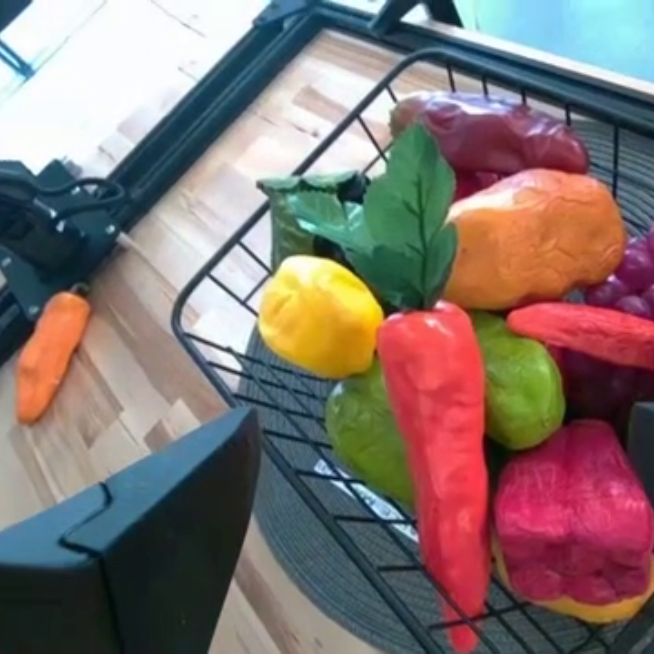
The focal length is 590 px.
1. In the camera image, is it false that the yellow pepper at (318, 313) isn't on the red chilli's left?
Yes
2. Were the photo reflected across its horizontal midline, where would the red chilli end up, right or left?
Right
